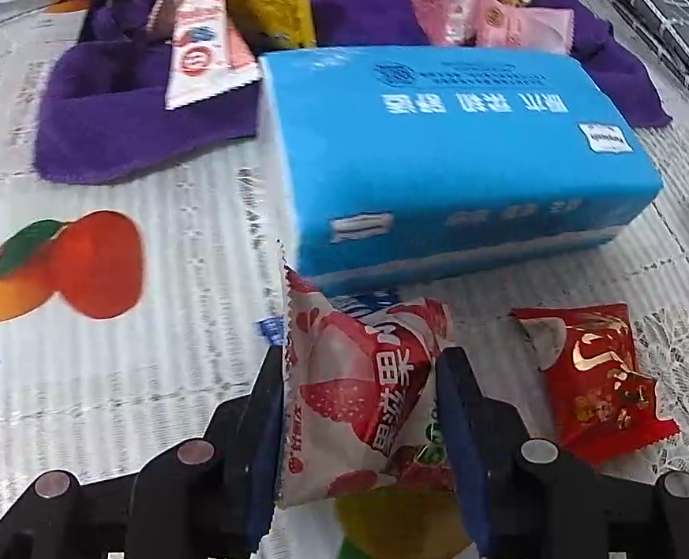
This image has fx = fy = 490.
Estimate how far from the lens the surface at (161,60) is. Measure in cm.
Estimated at 24.4 cm.

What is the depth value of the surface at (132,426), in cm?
I'd estimate 15.4 cm.

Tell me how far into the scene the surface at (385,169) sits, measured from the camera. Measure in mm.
Approximately 147 mm.

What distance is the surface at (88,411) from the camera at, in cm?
15.3 cm from the camera.

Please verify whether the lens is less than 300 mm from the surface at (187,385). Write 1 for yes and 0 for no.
1

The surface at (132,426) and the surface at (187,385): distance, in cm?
Estimated: 2.5 cm.

